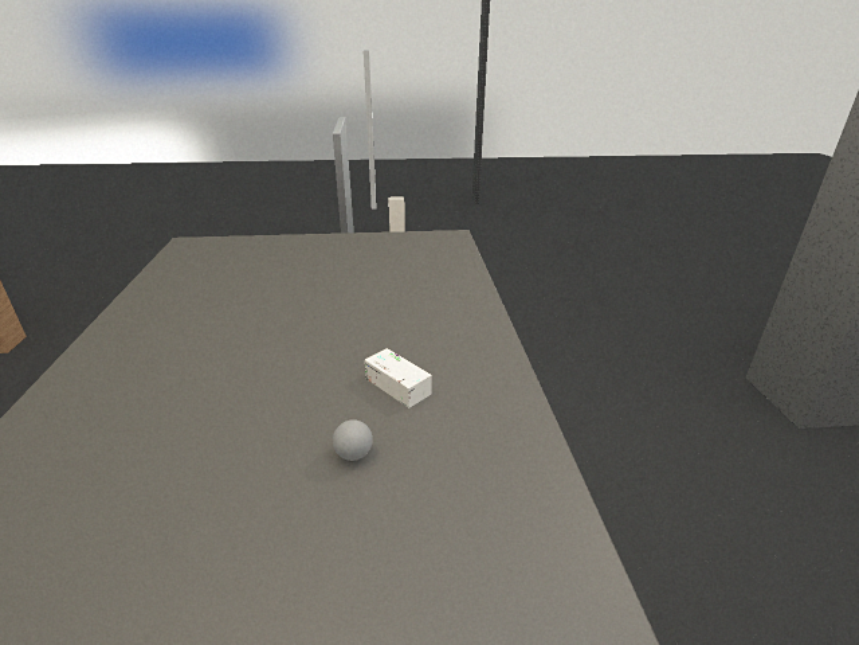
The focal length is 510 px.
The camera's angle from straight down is 60°.
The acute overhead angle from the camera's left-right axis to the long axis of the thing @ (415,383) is 45°.
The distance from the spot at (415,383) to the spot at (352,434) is 4.6 inches.
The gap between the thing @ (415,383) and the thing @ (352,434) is 3.0 inches.
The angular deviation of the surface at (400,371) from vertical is 89°.
